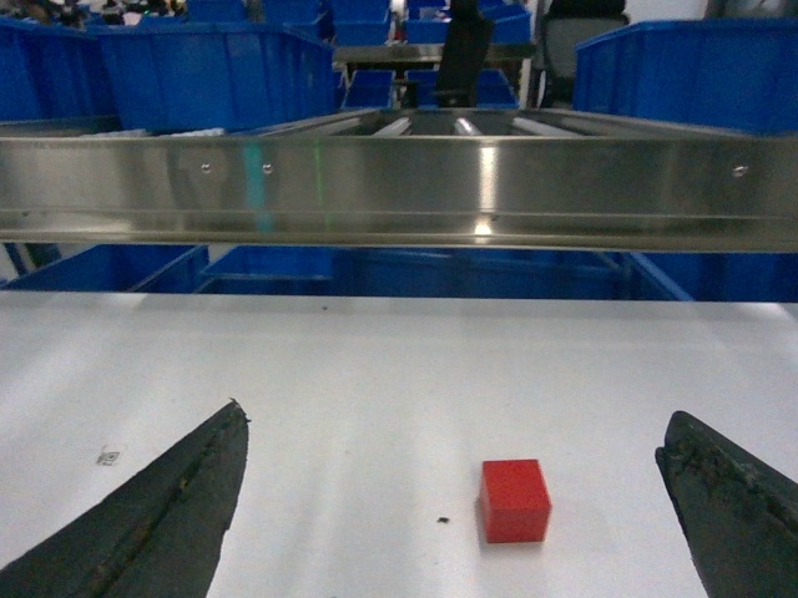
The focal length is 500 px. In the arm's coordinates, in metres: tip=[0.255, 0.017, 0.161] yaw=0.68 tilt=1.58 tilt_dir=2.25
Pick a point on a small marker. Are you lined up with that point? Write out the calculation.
Small marker: pixel (107, 456)
Where the gripper would land, going straight down: below the image
Offset right in the image ≈ -0.236 m
Offset up in the image ≈ 0.183 m
Image right, in the arm's axes = (cos(yaw), sin(yaw)) = (cos(0.68), sin(0.68)) = (0.778, 0.629)
Image up, in the arm's axes = (-sin(yaw), cos(yaw)) = (-0.629, 0.778)
Move = offset right · image right + offset up · image up = -0.236 · (0.778, 0.629) + 0.183 · (-0.629, 0.778) = (-0.299, -0.006) m
New position = tip + move = (0.255, 0.017) + (-0.299, -0.006) = (-0.044, 0.011) m
Length of the move = √((-0.299)² + (-0.006)²) = 0.299 m
Lined up (within 0.02 m)? 0.299 ≥ 0.02, so no
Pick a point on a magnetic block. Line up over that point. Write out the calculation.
Magnetic block: pixel (514, 500)
Where the gripper would land, going straight down: below the image
Offset right in the image ≈ 0.048 m
Offset up in the image ≈ 0.121 m
Image right, in the arm's axes = (cos(yaw), sin(yaw)) = (cos(0.68), sin(0.68)) = (0.778, 0.629)
Image up, in the arm's axes = (-sin(yaw), cos(yaw)) = (-0.629, 0.778)
Move = offset right · image right + offset up · image up = 0.048 · (0.778, 0.629) + 0.121 · (-0.629, 0.778) = (-0.039, 0.124) m
New position = tip + move = (0.255, 0.017) + (-0.039, 0.124) = (0.216, 0.141) m
Length of the move = √((-0.039)² + 0.124²) = 0.130 m
Lined up already (within 0.02 m)? 0.130 ≥ 0.02, so no
